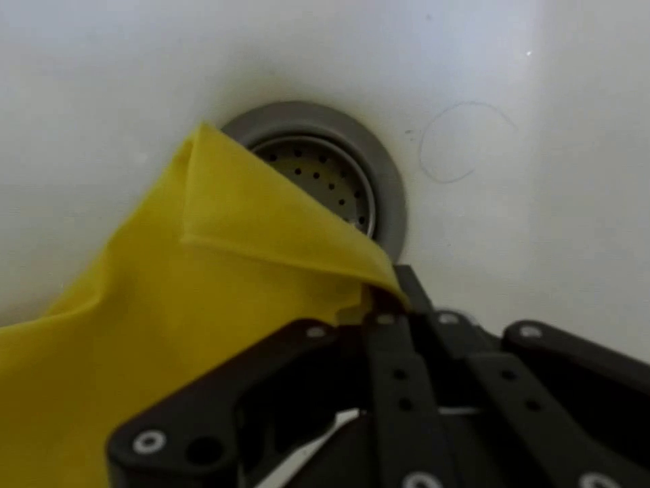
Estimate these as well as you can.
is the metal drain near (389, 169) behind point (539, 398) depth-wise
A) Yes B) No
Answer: A
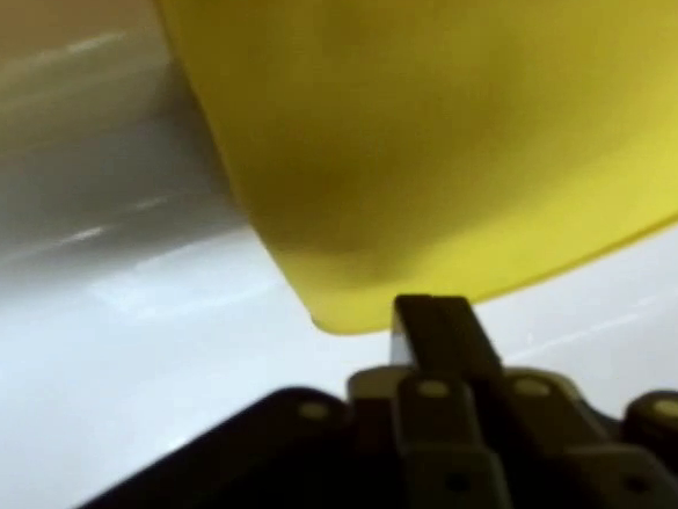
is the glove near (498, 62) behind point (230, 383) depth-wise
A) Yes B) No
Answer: B
